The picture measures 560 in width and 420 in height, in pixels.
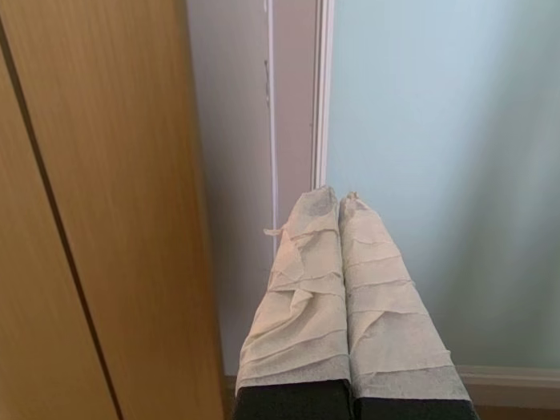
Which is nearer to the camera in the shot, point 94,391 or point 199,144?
point 199,144

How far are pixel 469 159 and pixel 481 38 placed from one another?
0.155 metres

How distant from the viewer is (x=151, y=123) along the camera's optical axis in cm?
51.0

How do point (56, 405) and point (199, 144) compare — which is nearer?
point (199, 144)

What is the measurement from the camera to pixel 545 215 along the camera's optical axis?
28.30 inches

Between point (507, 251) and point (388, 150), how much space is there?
0.251 meters

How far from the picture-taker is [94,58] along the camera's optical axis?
474 millimetres

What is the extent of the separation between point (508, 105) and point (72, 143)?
1.642 feet

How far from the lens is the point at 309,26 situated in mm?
580

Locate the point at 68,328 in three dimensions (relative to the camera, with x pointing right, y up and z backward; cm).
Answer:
(-27.9, -15.6, -67.9)

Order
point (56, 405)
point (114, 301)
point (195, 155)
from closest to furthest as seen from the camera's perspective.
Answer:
point (195, 155) < point (114, 301) < point (56, 405)

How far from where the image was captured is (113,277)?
2.049 feet

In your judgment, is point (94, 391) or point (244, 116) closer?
point (244, 116)

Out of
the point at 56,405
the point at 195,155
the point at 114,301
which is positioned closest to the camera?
the point at 195,155

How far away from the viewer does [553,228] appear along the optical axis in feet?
2.395

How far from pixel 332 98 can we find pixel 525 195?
0.298 m

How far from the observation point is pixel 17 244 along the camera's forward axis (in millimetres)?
601

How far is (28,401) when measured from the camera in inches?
30.79

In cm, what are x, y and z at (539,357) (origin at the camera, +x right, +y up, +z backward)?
(45.0, -25.7, -88.8)

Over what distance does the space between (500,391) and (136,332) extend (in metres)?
0.649

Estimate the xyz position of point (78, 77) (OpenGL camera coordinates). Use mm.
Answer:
(-186, 122, -484)

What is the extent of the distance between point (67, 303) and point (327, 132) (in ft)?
1.291

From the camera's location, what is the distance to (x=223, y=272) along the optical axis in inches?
30.33
